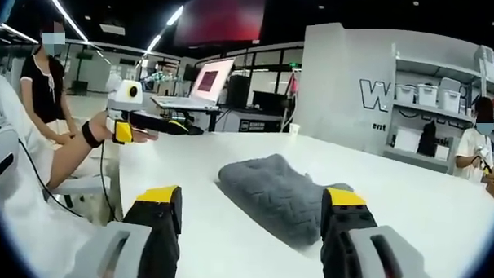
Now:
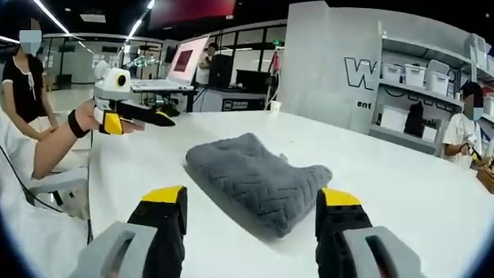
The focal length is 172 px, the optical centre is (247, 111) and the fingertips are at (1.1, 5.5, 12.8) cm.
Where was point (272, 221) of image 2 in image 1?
[304, 230]
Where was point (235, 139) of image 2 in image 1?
[264, 159]
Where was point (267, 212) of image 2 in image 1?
[300, 222]
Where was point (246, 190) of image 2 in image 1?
[281, 203]
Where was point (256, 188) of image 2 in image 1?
[289, 202]
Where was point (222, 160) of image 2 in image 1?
[254, 177]
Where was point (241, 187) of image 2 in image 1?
[276, 201]
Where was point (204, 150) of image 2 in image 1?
[236, 168]
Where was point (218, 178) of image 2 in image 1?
[253, 194]
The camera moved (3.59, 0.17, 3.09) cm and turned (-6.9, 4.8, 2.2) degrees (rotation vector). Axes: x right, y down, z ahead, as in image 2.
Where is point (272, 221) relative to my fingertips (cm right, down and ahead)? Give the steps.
In image 1: (304, 230)
Lens distortion: too large to triangulate
Estimated depth ≈ 17.1 cm
Right of the camera ≈ 3.0 cm
Down from the camera ≈ 13.0 cm
Offset = (right, down, depth) − fingertips = (3.0, 13.0, 17.1) − (1.1, 5.5, 12.8) = (1.9, 7.5, 4.3) cm
Between the fingers? no
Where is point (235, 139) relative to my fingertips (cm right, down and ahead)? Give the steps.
In image 1: (264, 159)
Lens distortion: small
Without the rotation = (264, 159) rotated by (6.9, -4.8, -2.2) degrees = (251, 137)
Parallax in x = 251 − 235 = 16 px
Pixels from centre = 251 − 247 = 4 px
Depth = (focal length × move right − pixels from centre × move ahead) / parallax = (172 × 3.59 − 4 × 3.09) / 16 = (617.48 − 12.36) / 16 = 605.12 / 16 = 37.8 cm
Right of the camera ≈ -2.5 cm
Down from the camera ≈ 6.4 cm
Offset = (right, down, depth) − fingertips = (-2.5, 6.4, 37.8) − (1.1, 5.5, 12.8) = (-3.6, 0.9, 25.0) cm
Between the fingers? no
